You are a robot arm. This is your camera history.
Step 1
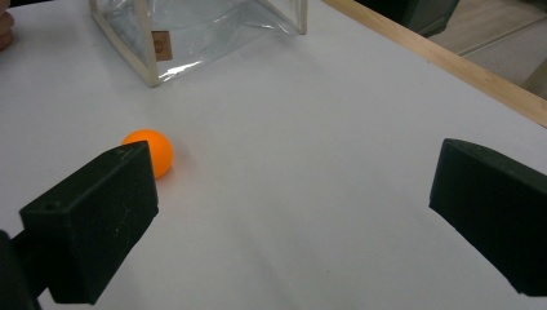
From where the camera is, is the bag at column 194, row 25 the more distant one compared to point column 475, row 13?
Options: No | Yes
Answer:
No
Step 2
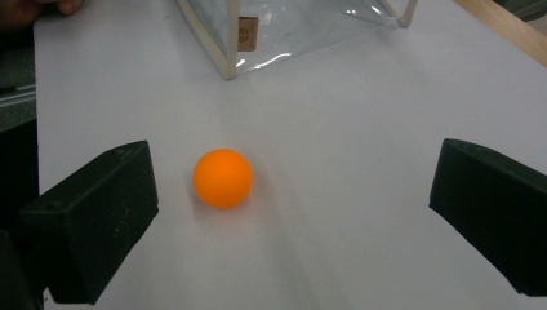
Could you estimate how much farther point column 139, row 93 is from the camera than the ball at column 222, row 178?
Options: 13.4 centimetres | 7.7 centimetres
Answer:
7.7 centimetres
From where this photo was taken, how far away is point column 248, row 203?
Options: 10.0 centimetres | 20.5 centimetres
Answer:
20.5 centimetres
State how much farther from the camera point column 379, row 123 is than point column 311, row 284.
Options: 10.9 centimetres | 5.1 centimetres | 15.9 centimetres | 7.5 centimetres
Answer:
7.5 centimetres
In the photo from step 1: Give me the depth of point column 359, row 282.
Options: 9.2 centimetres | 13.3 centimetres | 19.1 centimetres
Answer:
19.1 centimetres
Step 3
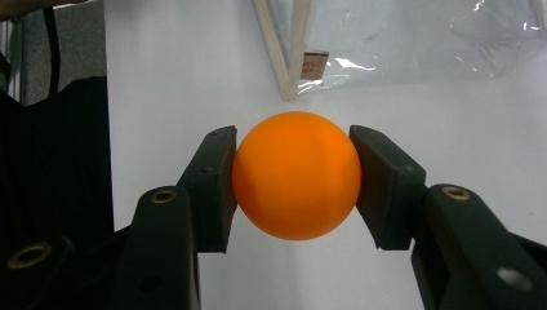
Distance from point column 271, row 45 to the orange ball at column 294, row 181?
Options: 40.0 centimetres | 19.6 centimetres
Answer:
19.6 centimetres
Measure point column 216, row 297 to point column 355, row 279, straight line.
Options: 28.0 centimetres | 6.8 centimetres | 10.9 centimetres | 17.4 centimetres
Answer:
10.9 centimetres
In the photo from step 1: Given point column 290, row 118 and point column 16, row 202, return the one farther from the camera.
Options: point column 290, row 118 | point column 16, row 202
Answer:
point column 290, row 118
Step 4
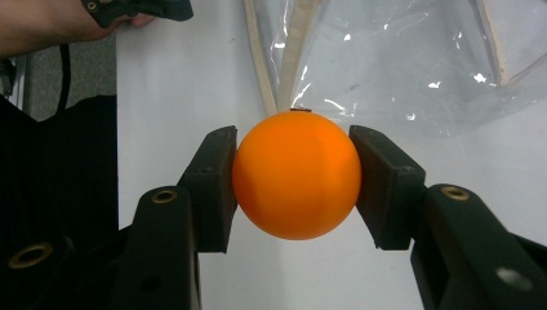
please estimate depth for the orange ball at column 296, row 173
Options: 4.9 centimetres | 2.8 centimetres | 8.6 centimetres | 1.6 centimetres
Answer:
8.6 centimetres
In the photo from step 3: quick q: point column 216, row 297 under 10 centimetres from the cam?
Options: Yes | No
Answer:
No
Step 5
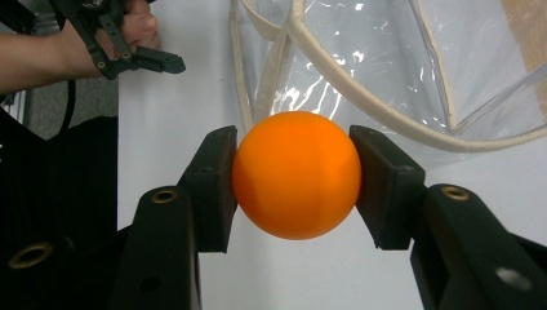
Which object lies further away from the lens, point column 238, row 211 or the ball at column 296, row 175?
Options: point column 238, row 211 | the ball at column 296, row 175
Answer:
point column 238, row 211
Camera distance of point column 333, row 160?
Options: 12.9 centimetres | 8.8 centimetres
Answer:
8.8 centimetres
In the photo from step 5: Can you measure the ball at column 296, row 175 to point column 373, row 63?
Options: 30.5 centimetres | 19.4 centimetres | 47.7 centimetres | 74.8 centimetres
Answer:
30.5 centimetres
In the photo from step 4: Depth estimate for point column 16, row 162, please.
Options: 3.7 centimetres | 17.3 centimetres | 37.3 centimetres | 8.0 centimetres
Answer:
37.3 centimetres
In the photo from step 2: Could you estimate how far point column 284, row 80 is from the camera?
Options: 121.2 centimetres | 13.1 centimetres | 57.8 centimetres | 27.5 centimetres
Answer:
27.5 centimetres
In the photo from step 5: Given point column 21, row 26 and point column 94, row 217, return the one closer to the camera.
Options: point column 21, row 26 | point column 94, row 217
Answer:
point column 94, row 217
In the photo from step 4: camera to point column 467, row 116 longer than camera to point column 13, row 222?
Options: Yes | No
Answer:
No
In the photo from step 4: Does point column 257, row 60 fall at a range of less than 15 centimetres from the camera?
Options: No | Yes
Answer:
No
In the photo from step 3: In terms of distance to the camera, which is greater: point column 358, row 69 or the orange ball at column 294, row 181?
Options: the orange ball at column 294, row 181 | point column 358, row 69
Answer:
point column 358, row 69
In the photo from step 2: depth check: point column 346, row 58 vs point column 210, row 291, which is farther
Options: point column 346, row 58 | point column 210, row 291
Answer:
point column 346, row 58
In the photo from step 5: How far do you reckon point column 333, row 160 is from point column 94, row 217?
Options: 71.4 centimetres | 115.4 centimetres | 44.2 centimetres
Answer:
44.2 centimetres
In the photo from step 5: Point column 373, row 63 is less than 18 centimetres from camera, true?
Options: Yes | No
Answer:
No
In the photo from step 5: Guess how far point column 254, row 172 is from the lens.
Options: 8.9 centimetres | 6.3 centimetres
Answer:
8.9 centimetres
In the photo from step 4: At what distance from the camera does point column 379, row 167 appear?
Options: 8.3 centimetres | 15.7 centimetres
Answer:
8.3 centimetres
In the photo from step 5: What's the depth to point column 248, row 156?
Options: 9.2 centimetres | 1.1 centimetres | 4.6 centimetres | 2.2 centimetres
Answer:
9.2 centimetres
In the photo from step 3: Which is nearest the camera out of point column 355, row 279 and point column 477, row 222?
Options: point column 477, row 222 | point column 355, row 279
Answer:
point column 477, row 222
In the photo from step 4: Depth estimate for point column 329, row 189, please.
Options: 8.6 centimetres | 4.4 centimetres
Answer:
8.6 centimetres
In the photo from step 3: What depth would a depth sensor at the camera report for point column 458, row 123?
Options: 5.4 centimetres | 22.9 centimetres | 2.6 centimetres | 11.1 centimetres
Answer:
22.9 centimetres
